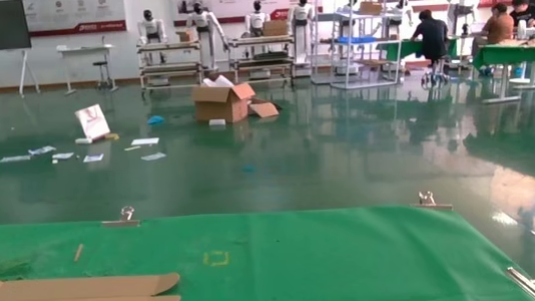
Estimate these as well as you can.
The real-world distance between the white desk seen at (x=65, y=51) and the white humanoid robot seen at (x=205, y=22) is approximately 2380mm.
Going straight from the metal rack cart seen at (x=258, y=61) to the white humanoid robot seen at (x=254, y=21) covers 671mm.
